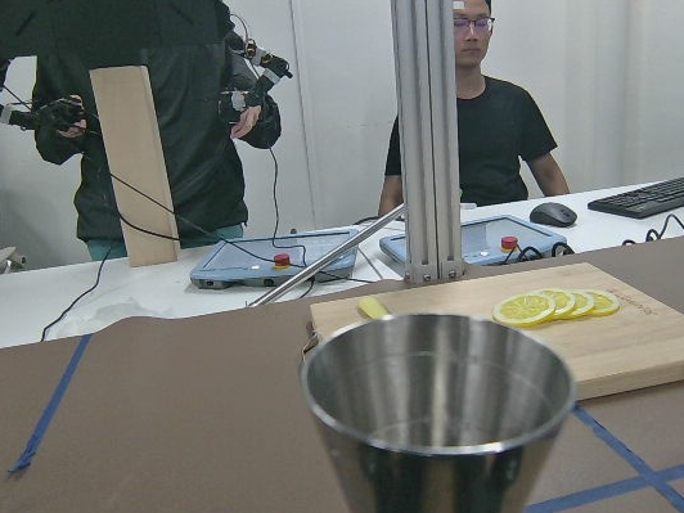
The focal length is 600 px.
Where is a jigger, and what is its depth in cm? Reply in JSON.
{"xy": [439, 410], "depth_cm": 15.8}
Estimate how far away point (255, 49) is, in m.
1.26
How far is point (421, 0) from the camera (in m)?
0.63
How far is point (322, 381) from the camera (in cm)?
14.0
